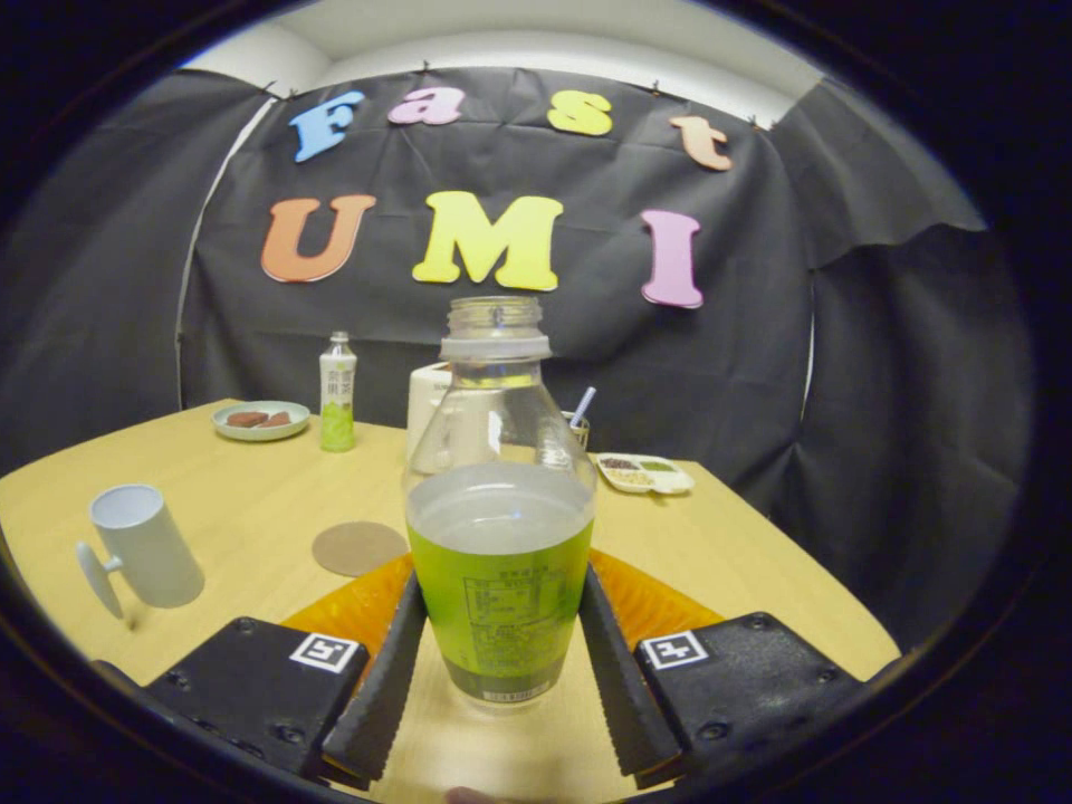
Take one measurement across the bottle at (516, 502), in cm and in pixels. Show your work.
Actual span ≈ 6.0 cm
Edge pixels: (405, 502), (593, 502)
Span in the image = 593 - 405 = 188 px
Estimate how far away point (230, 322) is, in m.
0.75
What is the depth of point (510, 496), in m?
0.10
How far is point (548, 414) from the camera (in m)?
0.11
